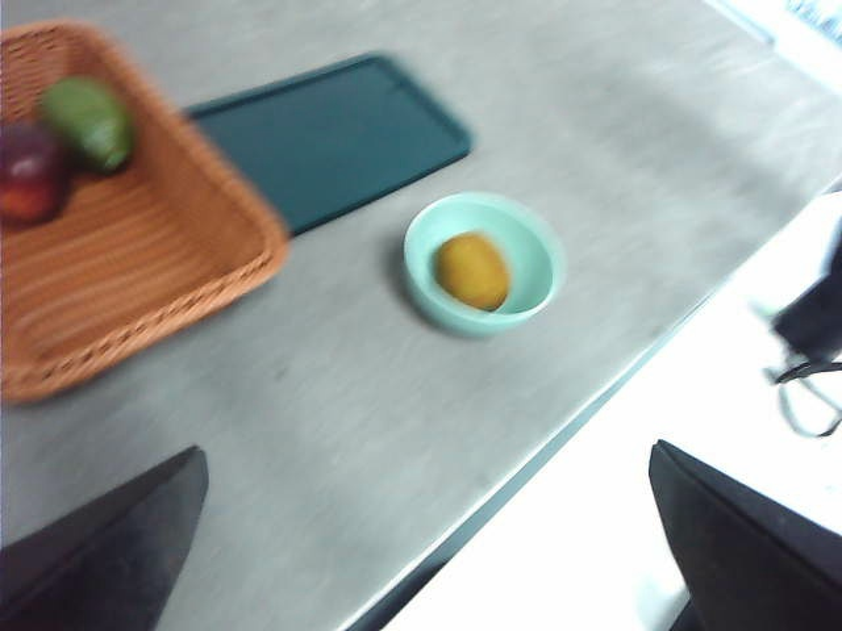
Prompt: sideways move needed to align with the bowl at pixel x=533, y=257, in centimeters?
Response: Right 8.3 cm

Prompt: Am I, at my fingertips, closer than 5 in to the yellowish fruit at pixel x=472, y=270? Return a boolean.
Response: False

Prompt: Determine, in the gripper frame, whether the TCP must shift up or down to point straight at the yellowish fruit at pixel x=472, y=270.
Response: Down

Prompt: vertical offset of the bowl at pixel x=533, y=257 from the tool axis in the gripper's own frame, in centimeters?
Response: Down 5.5 cm

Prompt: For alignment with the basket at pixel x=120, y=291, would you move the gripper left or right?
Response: Left

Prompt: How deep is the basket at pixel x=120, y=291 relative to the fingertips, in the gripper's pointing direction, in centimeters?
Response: 28.7 cm

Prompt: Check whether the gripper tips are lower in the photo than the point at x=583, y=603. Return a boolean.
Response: False

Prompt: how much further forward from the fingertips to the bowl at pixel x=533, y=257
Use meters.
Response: 0.370 m

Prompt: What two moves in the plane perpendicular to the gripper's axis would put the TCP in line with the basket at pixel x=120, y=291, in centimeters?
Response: Left 21.4 cm, down 5.7 cm

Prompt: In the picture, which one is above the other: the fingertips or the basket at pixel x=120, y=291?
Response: The basket at pixel x=120, y=291

